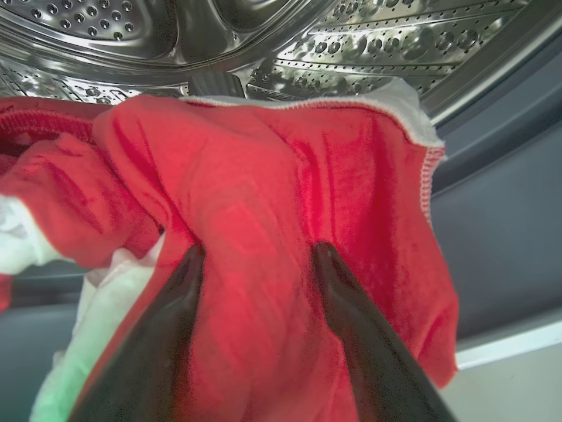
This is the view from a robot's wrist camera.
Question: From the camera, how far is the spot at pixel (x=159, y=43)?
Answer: 30.0 centimeters

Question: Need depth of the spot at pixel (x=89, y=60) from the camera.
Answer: 29.1 centimeters

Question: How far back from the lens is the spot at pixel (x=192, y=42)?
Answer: 30.7 centimeters

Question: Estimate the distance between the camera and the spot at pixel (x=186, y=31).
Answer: 29.8 centimeters

